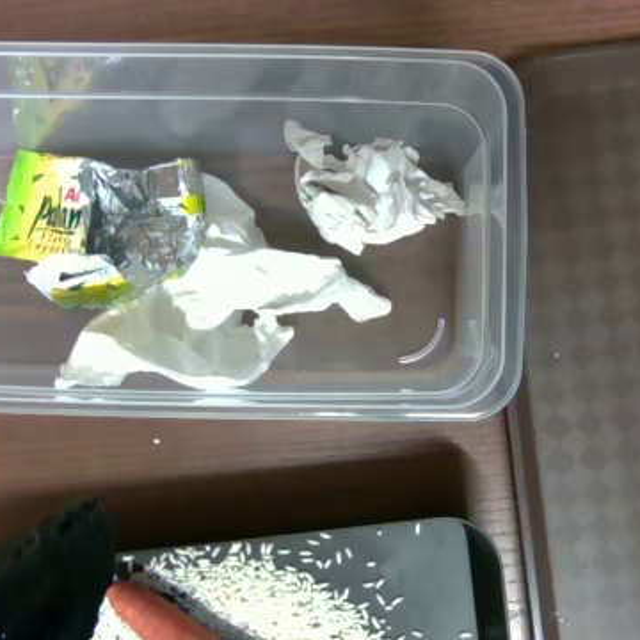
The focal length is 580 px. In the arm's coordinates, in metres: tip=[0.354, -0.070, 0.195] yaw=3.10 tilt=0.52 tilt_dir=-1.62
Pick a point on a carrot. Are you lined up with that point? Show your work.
Carrot: at (153, 616)
Spot straight below the gripper: (377, 410)
Error right in the picture ≈ -0.108 m
Error up in the picture ≈ -0.101 m
Picture right, in the arm's axes = (cos(yaw), sin(yaw)) = (cos(3.10), sin(3.10)) = (-0.999, 0.042)
Picture up, in the arm's axes = (-sin(yaw), cos(yaw)) = (-0.042, -0.999)
Move = error right · picture right + error up · picture up = -0.108 · (-0.999, 0.042) + (-0.101) · (-0.042, -0.999) = (0.112, 0.096) m
New position = tip + move = (0.354, -0.070) + (0.112, 0.096) = (0.466, 0.026) m
Distance to move = √(0.112² + 0.096²) = 0.148 m
Lined up (within 0.02 m)? 0.148 ≥ 0.02, so no
